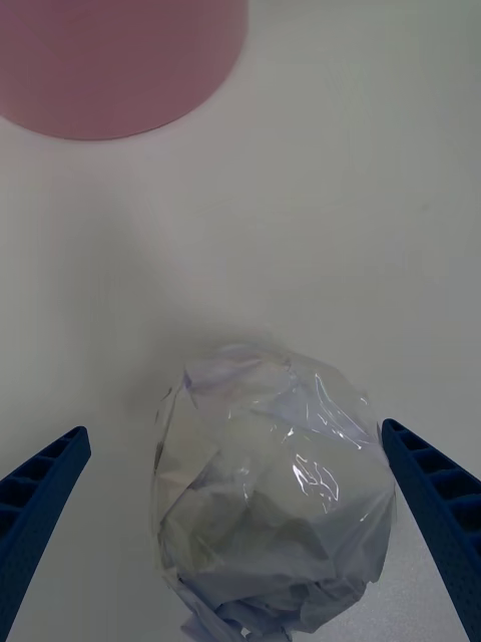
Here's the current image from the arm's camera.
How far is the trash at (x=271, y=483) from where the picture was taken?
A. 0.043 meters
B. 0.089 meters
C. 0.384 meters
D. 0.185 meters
B. 0.089 meters
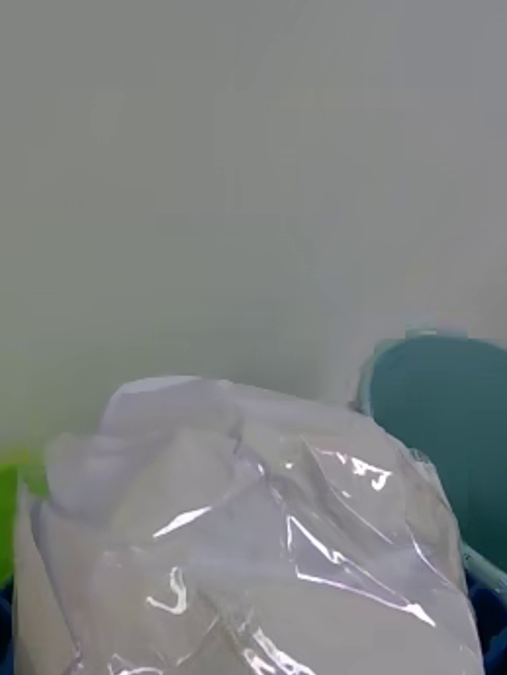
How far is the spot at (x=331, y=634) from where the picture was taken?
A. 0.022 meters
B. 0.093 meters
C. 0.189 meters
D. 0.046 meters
B. 0.093 meters
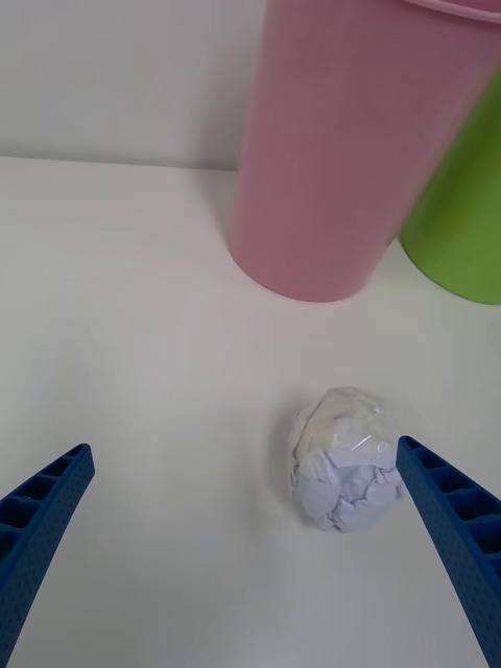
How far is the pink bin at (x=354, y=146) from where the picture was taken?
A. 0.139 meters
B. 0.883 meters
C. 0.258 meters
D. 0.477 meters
C. 0.258 meters
